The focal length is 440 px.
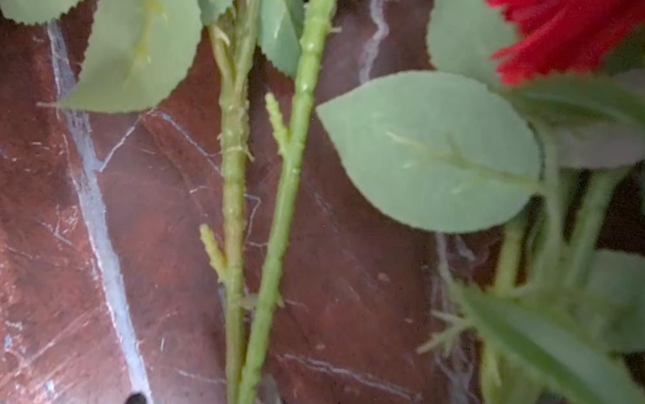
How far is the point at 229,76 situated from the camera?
0.366 feet

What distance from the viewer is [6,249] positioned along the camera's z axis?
120 millimetres

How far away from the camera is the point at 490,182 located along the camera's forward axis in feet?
0.327

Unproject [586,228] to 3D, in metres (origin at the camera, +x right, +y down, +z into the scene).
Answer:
(0.051, 0.004, 0.108)

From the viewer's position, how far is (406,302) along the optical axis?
13.2 cm

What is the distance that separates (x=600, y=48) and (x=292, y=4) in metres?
0.064

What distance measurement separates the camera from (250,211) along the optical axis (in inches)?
5.09

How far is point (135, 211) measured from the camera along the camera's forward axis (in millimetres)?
125

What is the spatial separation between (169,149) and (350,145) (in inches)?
2.26

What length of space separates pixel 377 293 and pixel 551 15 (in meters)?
0.073

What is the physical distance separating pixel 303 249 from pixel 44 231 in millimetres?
81

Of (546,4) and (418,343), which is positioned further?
(418,343)

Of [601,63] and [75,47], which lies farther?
[75,47]

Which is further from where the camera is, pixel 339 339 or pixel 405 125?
pixel 339 339

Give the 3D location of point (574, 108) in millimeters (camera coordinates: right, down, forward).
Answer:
(45, -17, 97)

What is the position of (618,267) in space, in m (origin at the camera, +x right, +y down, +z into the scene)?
(0.057, 0.012, 0.110)

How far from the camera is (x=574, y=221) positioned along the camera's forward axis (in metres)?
0.110

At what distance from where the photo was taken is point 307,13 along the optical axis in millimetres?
112

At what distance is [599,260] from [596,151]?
0.022m

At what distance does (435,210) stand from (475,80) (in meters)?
0.027

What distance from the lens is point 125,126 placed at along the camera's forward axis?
127 mm
